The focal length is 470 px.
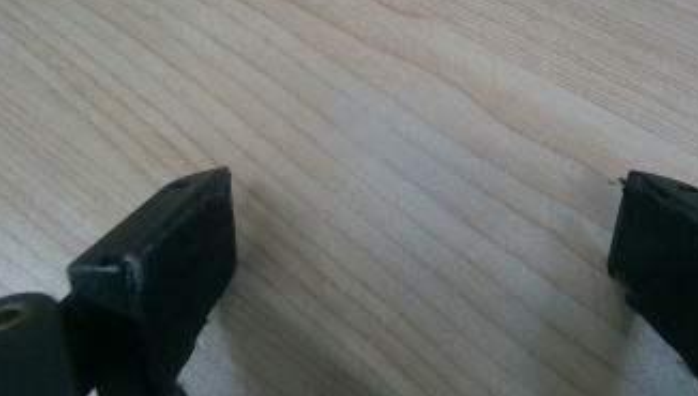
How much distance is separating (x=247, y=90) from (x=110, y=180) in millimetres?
40

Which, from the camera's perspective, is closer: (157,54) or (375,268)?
(375,268)

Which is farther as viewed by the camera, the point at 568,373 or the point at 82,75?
the point at 82,75

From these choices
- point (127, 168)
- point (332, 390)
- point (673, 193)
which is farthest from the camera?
point (127, 168)

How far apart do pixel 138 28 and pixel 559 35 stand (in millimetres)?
121

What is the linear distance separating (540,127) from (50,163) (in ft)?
0.399

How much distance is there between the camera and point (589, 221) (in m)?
0.103

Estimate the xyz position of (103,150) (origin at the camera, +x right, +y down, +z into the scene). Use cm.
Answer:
(-6.0, -1.2, 11.8)

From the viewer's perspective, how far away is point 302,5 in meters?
0.136

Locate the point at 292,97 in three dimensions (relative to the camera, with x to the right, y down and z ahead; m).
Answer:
(-0.015, -0.026, 0.122)

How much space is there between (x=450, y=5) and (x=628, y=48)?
2.02 inches

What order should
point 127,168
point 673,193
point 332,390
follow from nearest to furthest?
point 673,193 < point 332,390 < point 127,168

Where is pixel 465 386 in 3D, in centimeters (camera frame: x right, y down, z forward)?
(2.3, 3.7, 9.1)

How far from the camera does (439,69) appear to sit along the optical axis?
123 mm

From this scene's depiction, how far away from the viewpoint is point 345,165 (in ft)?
0.369

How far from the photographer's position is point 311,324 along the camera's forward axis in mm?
98

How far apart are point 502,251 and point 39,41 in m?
0.138

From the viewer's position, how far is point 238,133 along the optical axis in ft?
0.387

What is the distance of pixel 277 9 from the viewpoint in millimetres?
135

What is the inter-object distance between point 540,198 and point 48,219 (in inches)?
4.48

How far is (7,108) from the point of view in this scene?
0.125 m

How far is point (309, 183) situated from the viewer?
11.1 cm

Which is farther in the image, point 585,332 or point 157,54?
point 157,54
